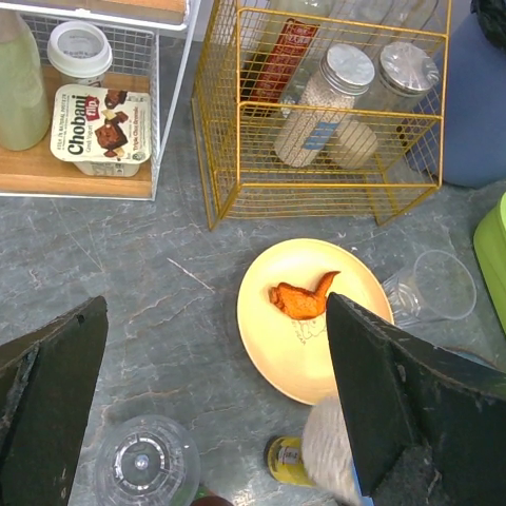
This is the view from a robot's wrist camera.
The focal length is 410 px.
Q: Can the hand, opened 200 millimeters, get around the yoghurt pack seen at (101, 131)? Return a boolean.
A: true
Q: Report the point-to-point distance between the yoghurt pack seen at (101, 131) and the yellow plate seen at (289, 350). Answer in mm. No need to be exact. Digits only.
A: 332
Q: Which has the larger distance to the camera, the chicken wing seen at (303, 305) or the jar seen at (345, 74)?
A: chicken wing
